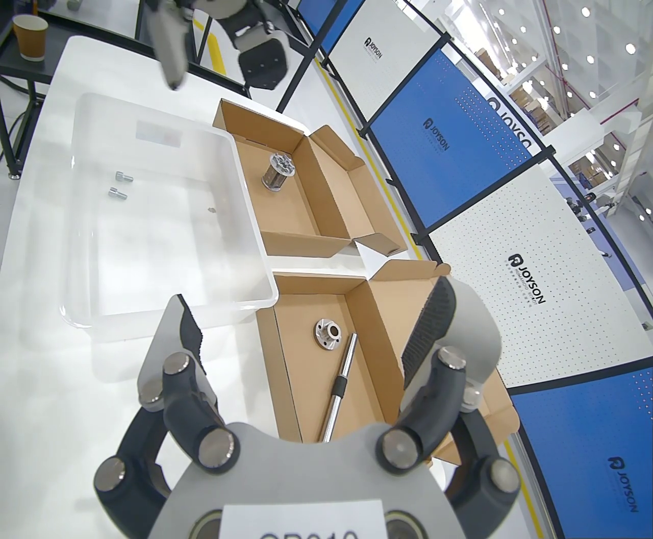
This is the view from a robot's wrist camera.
Between the surface at (198, 509) and the surface at (262, 30), how far is it? I need it in inches. Best guess: 12.8 inches.
does the surface at (394, 242) exceed 60 inches in distance from the camera
Return a boolean. false
What's the depth of the surface at (198, 509) in this frame? I need it in inches. I'd say 1.9 inches.
How far does the surface at (339, 223) sit from the surface at (397, 112)? I need it in inches. Around 97.4 inches, point to point.
Does the gap between the lens and the surface at (390, 33) exceed 40 inches? Return a boolean. true
I'd like to know the distance between the surface at (390, 33) and the surface at (426, 123). I need it in inches. It comes to 37.6 inches.
Would the surface at (397, 112) be more than 57 inches from the camera in this shot? Return a boolean. true
Could you estimate how far the surface at (426, 123) is from the camera? I need it in inches. 86.8 inches, roughly.
